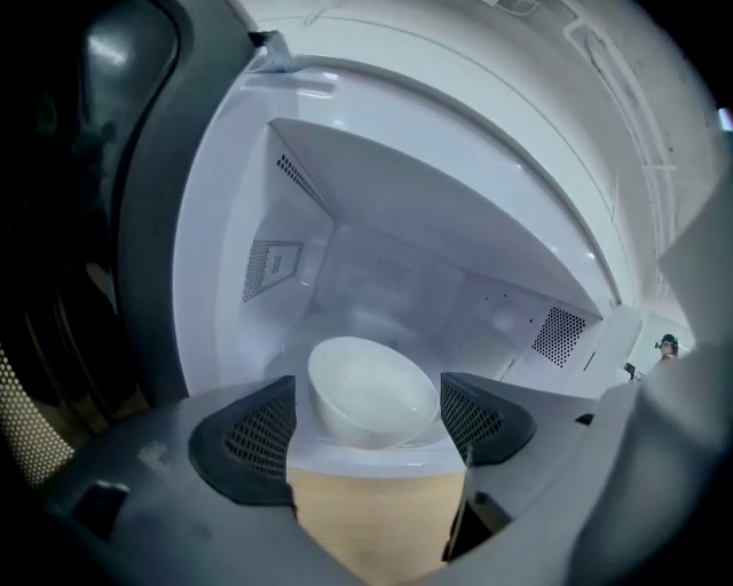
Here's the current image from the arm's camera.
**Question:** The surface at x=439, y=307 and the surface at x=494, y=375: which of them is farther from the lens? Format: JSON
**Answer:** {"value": "surface at x=439, y=307"}

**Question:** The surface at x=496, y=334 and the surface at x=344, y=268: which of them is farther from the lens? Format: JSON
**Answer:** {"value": "surface at x=344, y=268"}

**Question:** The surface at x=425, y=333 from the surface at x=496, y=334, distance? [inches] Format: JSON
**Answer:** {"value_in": 6.3}

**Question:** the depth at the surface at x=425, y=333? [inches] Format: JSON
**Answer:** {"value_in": 14.0}

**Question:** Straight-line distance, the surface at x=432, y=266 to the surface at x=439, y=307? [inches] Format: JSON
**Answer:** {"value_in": 3.4}

